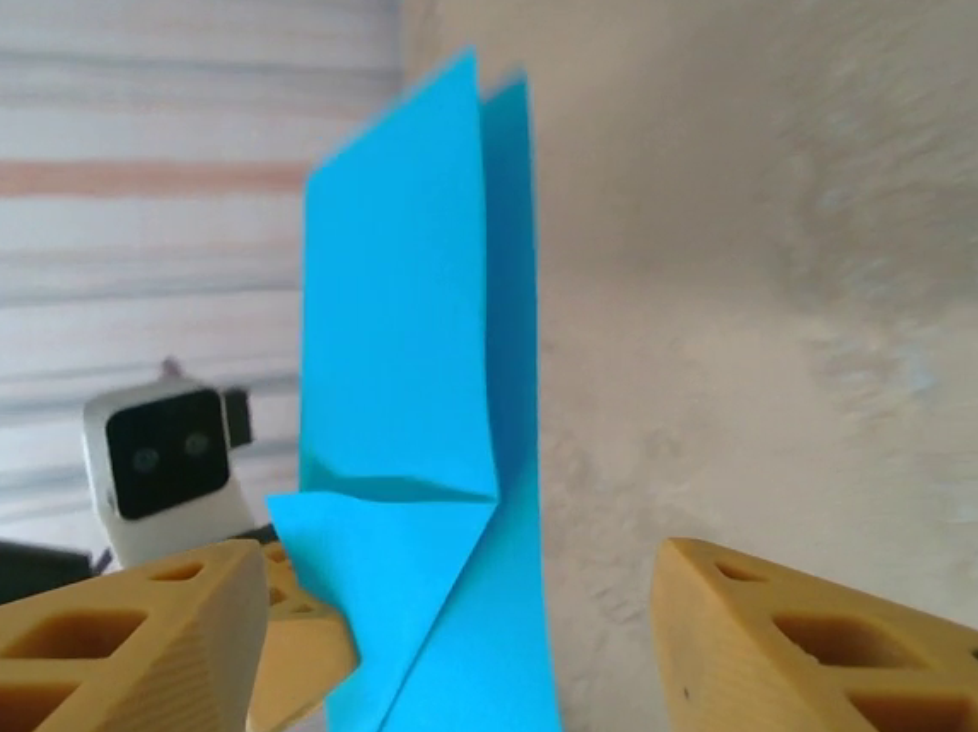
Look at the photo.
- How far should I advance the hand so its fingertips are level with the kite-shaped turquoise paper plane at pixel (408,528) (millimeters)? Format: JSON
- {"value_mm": 52}
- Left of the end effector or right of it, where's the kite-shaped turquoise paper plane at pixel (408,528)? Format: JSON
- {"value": "left"}
